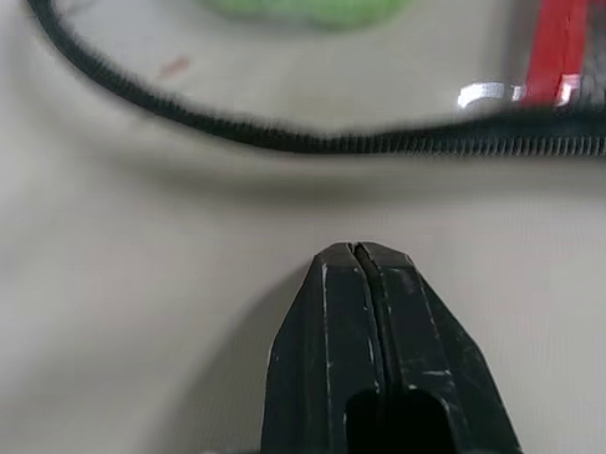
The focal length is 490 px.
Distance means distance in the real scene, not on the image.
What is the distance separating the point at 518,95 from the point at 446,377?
3.33 inches

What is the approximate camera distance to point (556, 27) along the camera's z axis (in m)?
0.12

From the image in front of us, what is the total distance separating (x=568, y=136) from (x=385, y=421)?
0.07 metres

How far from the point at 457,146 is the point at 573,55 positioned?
0.04 m

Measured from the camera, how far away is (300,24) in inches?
5.37

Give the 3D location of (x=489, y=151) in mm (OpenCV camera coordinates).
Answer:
(38, -15, 98)

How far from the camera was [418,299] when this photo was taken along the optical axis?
0.07 m

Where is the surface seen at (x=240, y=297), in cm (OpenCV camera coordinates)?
(-1.2, 1.4, 10.1)

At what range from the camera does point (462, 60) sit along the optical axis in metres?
0.13

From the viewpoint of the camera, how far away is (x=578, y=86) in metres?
0.11

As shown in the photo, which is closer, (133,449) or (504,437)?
(504,437)

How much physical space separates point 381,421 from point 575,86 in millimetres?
90

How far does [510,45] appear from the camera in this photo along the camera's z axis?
128mm

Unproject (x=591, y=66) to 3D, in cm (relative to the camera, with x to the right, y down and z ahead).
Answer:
(6.8, -3.8, 11.2)

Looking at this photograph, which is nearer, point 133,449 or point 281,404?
point 281,404

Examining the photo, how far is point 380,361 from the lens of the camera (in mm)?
63

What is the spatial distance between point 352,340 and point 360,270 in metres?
0.01

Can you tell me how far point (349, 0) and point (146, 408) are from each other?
115 mm

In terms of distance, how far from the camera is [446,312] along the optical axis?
71mm

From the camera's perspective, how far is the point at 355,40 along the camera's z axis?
13.4 cm
